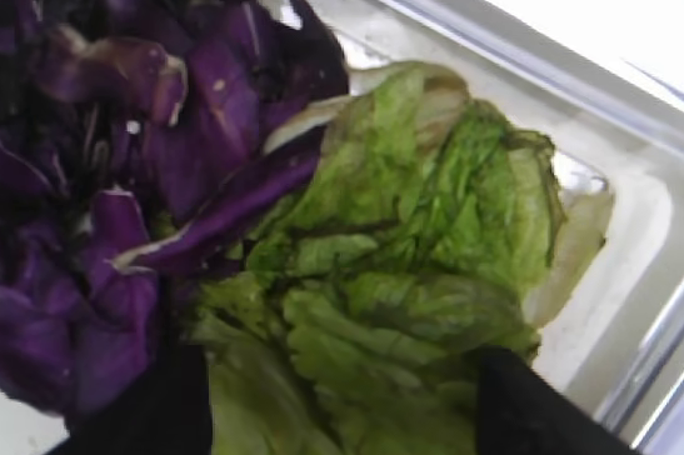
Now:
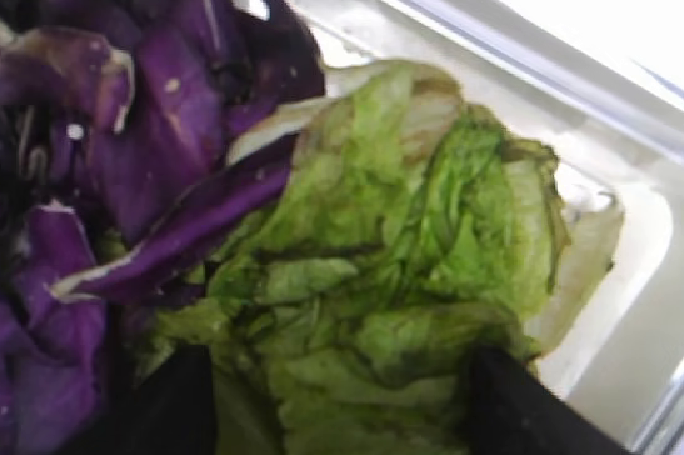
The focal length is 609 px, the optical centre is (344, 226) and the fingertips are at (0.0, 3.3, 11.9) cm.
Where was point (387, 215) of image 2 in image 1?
[402, 195]
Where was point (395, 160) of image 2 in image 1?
[410, 147]
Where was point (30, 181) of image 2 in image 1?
[93, 171]
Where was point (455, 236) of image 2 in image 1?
[459, 212]
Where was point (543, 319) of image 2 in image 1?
[542, 291]
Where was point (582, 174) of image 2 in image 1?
[576, 161]
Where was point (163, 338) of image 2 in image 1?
[205, 307]
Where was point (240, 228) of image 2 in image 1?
[274, 209]
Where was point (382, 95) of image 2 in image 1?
[398, 92]
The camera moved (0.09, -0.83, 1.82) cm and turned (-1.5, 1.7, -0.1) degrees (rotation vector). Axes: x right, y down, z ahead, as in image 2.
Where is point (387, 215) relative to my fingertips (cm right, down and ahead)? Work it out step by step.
Match in image 1: (402, 195)
Lens distortion: small
With the camera's turn undone = (402, 195) rotated by (1.5, -1.7, 0.1) degrees = (384, 179)
Parallax in y = 179 − 215 = -36 px
Pixels from centre = 179 − 226 = -47 px
Depth = (focal length × move down − pixels from centre × move ahead) / parallax = (609 × (-0.83) − (-47) × 1.82) / (-36) = (-505.47 − (-85.54)) / (-36) = -419.93 / (-36) = 11.7 cm
Right of the camera = (x − centre x) × depth / focal length = (387 − 344) × 11.7 / 609 = 0.8 cm
Down from the camera = (y − centre y) × depth / focal length = (215 − 226) × 11.7 / 609 = -0.2 cm
Offset = (right, down, depth) − fingertips = (0.8, -0.2, 11.7) − (0.0, 3.3, 11.9) = (0.8, -3.5, -0.2) cm
Would closing now pinch that exact spot? no
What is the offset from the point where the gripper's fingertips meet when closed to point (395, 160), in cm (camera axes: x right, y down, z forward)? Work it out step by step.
Match in image 1: (410, 147)
Lens distortion: small
With the camera's turn undone = (410, 147) rotated by (1.5, -1.7, 0.1) degrees = (392, 131)
Parallax in y = 131 − 160 = -29 px
Pixels from centre = 131 − 226 = -95 px
Depth = (focal length × move down − pixels from centre × move ahead) / parallax = (609 × (-0.83) − (-95) × 1.82) / (-29) = (-505.47 − (-172.9)) / (-29) = -332.57 / (-29) = 11.5 cm
Right of the camera = (x − centre x) × depth / focal length = (395 − 344) × 11.5 / 609 = 1.0 cm
Down from the camera = (y − centre y) × depth / focal length = (160 − 226) × 11.5 / 609 = -1.2 cm
Offset = (right, down, depth) − fingertips = (1.0, -1.2, 11.5) − (0.0, 3.3, 11.9) = (1.0, -4.5, -0.4) cm
Would closing now pinch that exact spot? no
